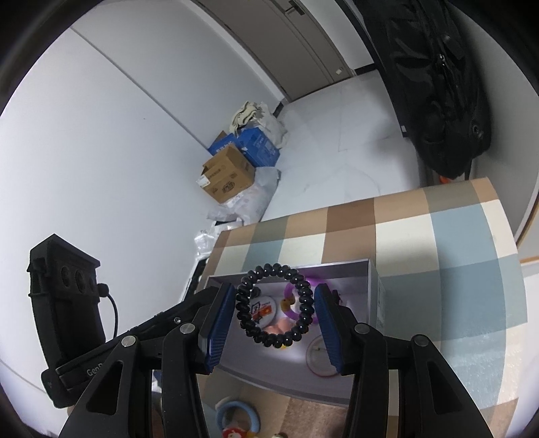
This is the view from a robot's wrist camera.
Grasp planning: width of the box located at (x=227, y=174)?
29.0 cm
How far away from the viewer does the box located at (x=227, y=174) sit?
105.4 cm
